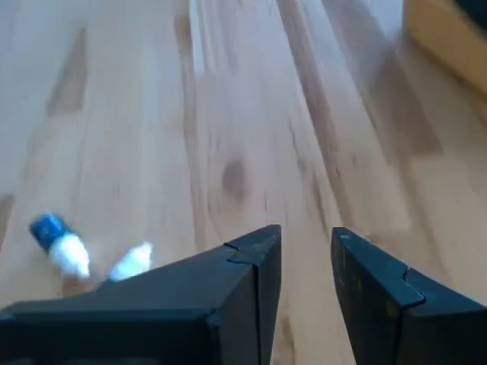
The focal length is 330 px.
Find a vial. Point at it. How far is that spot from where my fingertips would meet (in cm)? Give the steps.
Where the fingertips would meet: pixel (310, 240), depth ≈ 10.9 cm
Vial: pixel (60, 241), depth ≈ 19.4 cm
Forward = object depth - fingertip depth = 19.4 - 10.9 = 8.5 cm
Right of the fingertips ≈ -14.0 cm
Down from the fingertips ≈ 1.6 cm
Straight-line distance = sqrt(forward^2 + right^2 + down^2) = sqrt(8.5^2 + (-14.0)^2 + 1.6^2) = 16.5 cm
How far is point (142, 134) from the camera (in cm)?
25.6
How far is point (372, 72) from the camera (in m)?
0.280
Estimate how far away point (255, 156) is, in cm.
24.2
